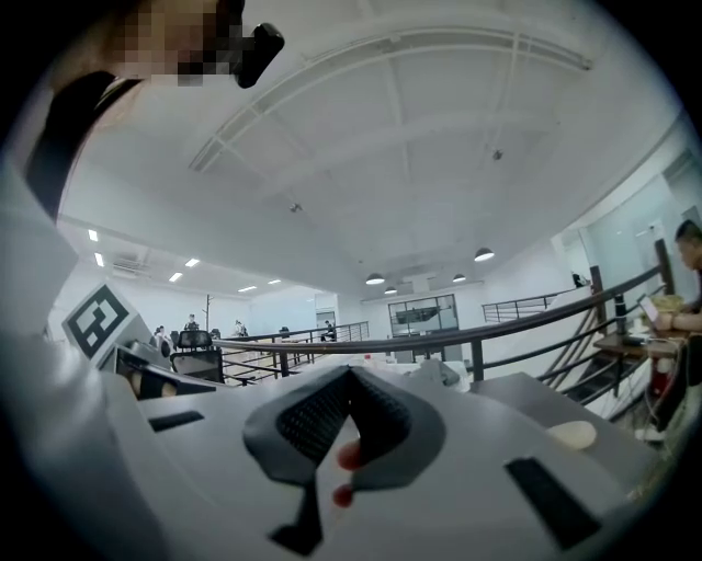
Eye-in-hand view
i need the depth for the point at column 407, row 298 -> ~692.9 cm
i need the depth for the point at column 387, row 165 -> ~257.9 cm
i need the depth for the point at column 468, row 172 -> ~251.9 cm
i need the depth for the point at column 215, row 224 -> ~210.2 cm
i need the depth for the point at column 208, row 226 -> ~201.6 cm
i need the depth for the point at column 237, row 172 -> ~210.2 cm
